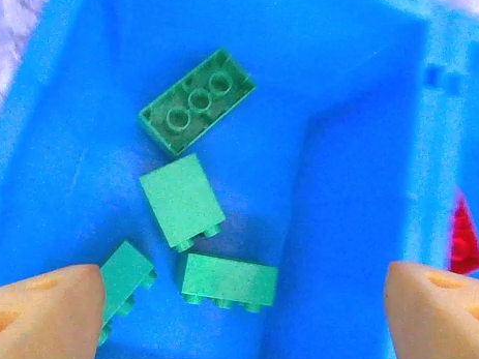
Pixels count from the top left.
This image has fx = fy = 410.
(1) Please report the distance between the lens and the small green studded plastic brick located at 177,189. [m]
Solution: roughly 0.206 metres
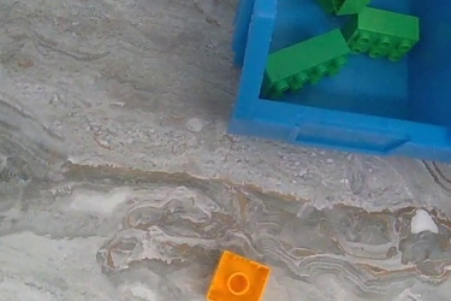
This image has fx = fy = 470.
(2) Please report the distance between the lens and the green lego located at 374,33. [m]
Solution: roughly 0.337 metres
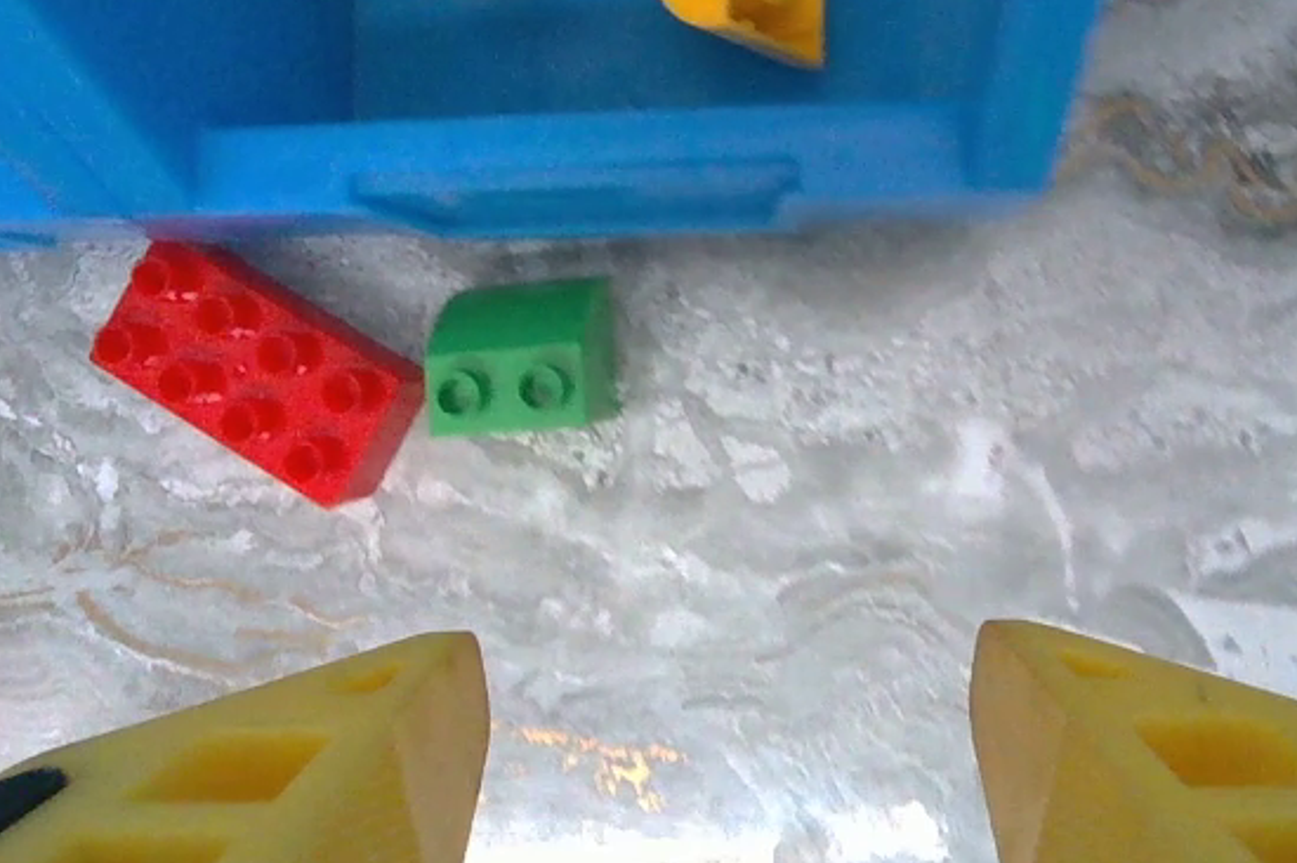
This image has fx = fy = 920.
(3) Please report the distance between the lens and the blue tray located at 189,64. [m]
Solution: roughly 0.153 metres
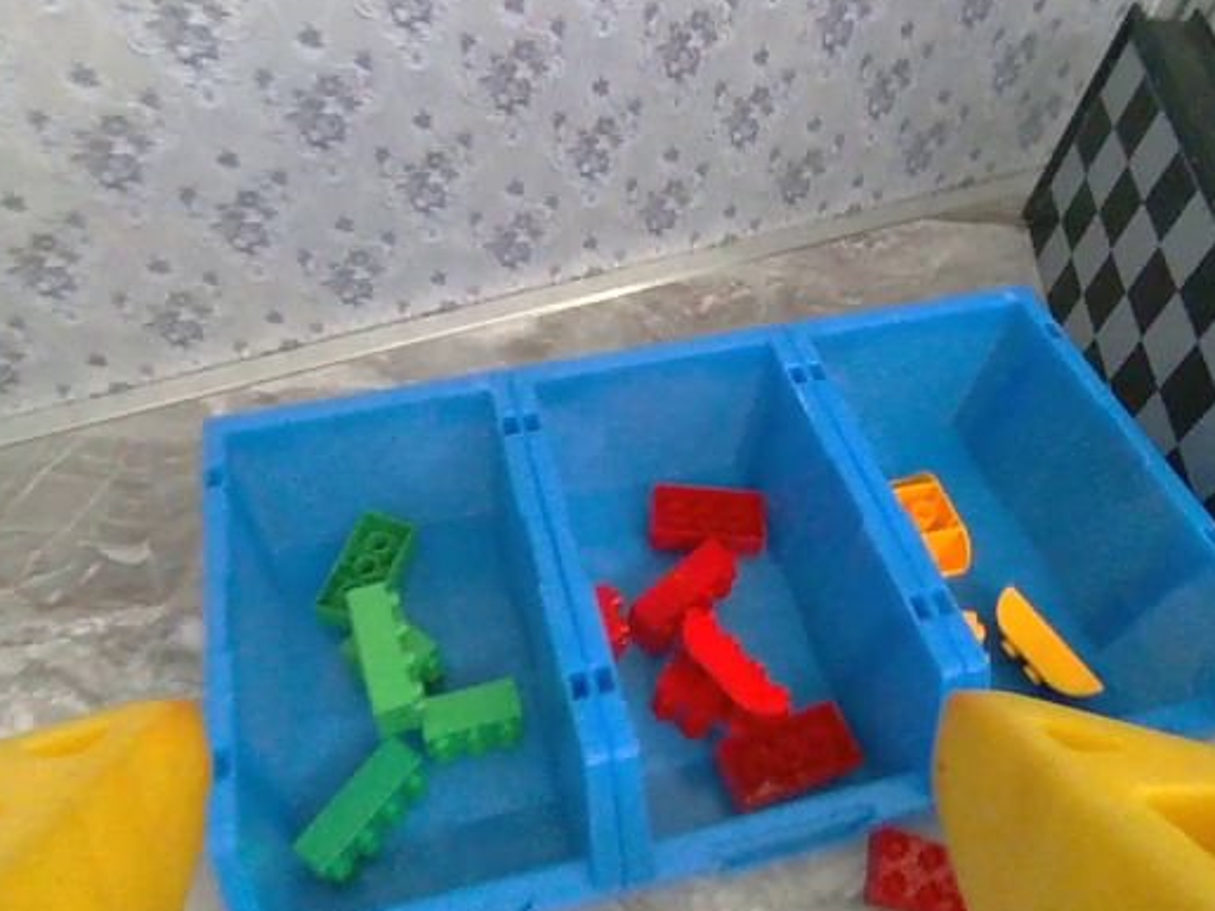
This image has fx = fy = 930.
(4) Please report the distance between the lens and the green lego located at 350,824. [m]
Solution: roughly 0.408 metres
